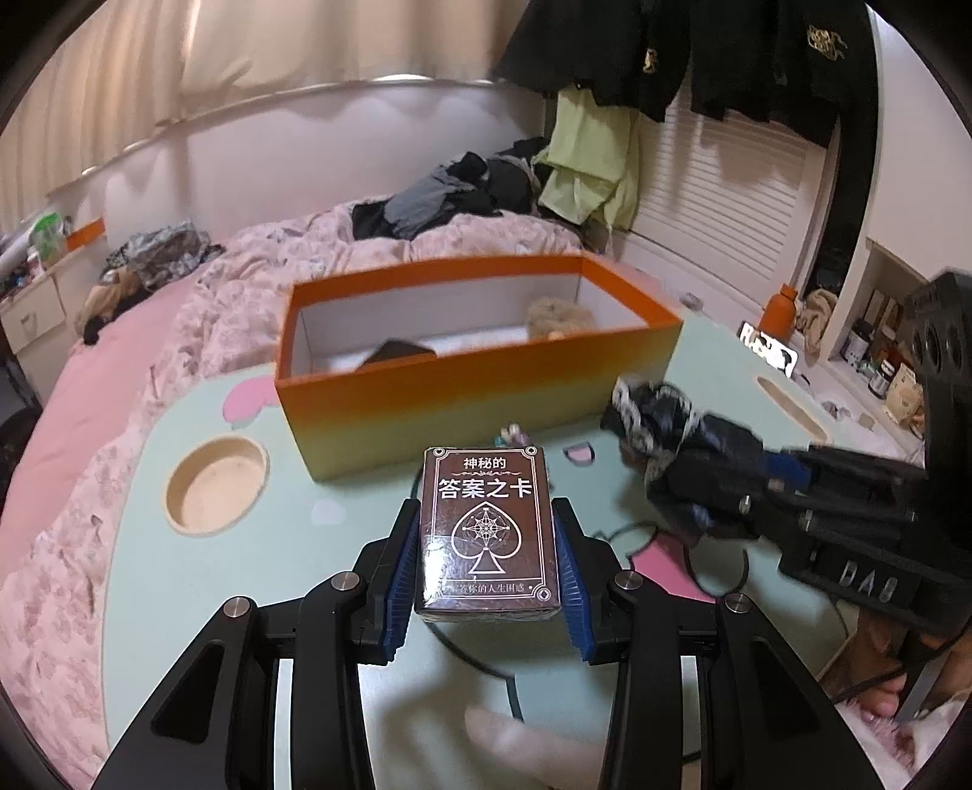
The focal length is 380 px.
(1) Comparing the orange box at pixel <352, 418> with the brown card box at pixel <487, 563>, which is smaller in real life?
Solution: brown card box
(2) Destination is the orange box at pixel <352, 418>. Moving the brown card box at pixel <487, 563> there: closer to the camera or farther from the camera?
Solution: farther
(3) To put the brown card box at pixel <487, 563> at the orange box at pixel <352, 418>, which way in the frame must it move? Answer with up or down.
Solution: up
